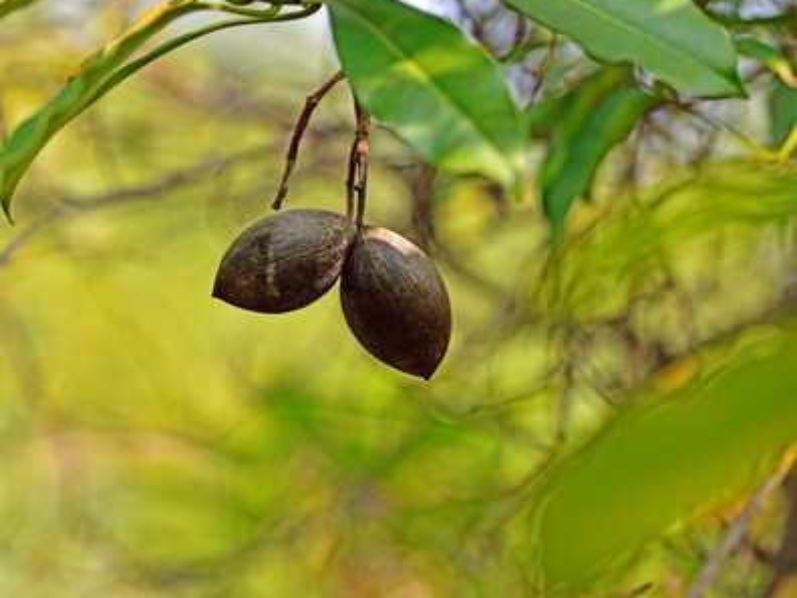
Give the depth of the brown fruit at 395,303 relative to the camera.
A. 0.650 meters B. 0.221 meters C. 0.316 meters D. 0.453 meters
A. 0.650 meters
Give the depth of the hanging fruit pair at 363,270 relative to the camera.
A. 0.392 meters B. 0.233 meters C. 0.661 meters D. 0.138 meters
C. 0.661 meters
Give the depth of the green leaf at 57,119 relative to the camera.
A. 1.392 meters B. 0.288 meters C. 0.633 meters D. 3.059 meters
C. 0.633 meters
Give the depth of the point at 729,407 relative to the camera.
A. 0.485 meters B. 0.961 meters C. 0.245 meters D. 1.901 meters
A. 0.485 meters
